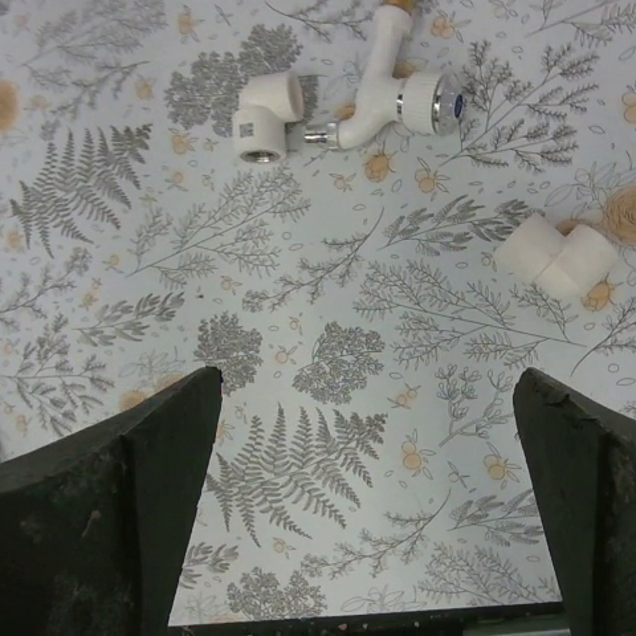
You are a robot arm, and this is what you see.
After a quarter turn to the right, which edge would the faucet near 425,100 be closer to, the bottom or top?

bottom

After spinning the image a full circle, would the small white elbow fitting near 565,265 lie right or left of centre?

right

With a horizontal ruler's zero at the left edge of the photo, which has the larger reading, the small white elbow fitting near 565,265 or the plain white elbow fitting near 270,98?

the small white elbow fitting

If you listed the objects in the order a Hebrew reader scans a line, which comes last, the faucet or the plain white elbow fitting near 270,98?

the plain white elbow fitting

